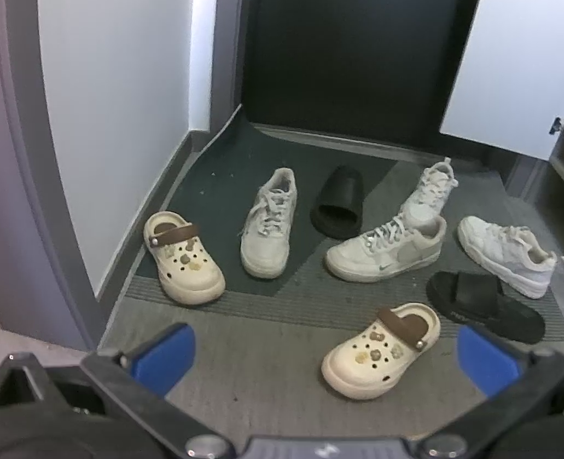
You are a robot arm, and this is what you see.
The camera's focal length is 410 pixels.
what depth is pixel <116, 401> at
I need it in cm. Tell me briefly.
Around 7.6 centimeters.
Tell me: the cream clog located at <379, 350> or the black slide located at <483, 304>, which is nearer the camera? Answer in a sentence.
The cream clog is nearer the lens.
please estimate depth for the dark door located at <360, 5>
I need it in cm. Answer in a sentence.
I'd estimate 106.1 centimeters.
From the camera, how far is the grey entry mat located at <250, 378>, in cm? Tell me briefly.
Looks like 64.7 centimeters.
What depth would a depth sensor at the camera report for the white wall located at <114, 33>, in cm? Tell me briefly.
About 56.5 centimeters.
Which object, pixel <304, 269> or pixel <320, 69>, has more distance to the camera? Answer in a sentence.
It's pixel <320, 69>.
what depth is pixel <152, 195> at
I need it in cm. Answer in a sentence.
I'd say 89.9 centimeters.
